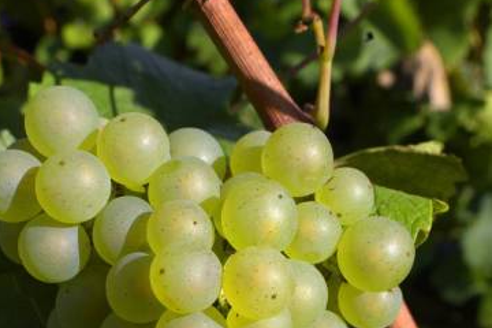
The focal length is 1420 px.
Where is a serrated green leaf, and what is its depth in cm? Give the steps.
Position in the image: (410, 168)
Edges: (339, 159), (466, 176)
Size in the image = sqrt((466 - 339)^2 + (176 - 159)^2) = 128 px
True size ≈ 2.9 cm
Distance from the camera = focal length * true size / size in the image = 1420 * 2.9 / 128 = 32.2 cm
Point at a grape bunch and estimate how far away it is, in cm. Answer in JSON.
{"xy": [194, 316], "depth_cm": 28.8}
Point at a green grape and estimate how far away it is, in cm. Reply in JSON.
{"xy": [84, 302], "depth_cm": 30.7}
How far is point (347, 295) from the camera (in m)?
0.310
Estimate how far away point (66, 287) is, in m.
0.310
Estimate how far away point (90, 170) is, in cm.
29.7
